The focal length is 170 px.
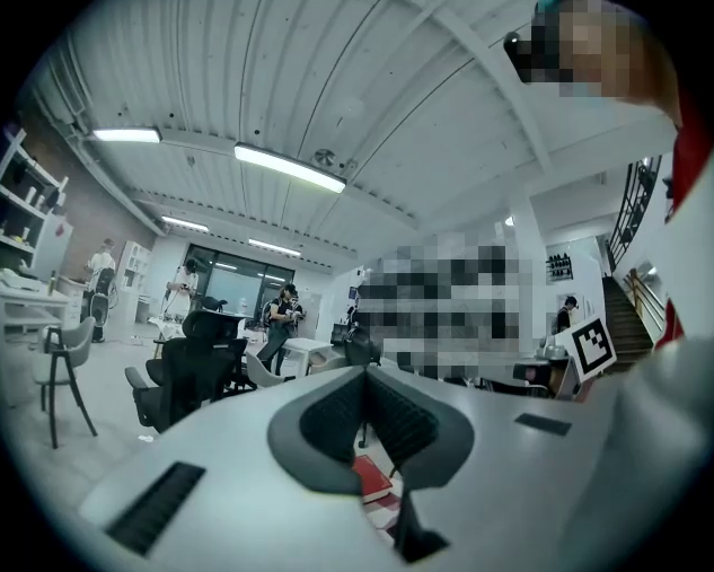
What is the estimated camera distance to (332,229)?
123.95 inches

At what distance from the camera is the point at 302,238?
344.9 centimetres

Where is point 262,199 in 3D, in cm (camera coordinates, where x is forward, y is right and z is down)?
(235.5, -152.7, -139.4)

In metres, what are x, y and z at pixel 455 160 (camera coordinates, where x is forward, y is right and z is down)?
(1.353, 1.001, -1.284)

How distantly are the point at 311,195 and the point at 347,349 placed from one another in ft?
6.928

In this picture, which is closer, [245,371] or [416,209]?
[245,371]

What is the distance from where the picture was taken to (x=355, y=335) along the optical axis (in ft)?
5.189

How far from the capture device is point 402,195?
2.028m

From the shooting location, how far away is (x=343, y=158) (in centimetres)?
158.0

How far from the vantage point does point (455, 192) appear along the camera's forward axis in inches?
69.90

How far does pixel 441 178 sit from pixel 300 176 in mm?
1536

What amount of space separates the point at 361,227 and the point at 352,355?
2208mm

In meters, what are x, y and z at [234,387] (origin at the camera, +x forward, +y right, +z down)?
(1.505, -1.380, 1.143)

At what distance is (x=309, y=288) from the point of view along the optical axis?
4.716 m

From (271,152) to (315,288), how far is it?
3.826 meters

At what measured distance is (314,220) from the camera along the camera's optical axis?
2.895 meters

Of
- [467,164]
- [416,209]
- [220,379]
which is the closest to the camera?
[220,379]

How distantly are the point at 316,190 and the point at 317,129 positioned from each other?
91.7 cm

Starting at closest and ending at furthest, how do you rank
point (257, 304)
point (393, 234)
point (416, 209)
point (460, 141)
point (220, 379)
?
point (220, 379) → point (460, 141) → point (416, 209) → point (393, 234) → point (257, 304)

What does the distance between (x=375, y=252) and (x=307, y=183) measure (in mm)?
2252

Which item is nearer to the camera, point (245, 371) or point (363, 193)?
point (245, 371)

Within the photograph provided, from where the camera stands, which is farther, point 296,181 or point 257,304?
point 257,304

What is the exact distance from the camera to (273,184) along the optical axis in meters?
2.034
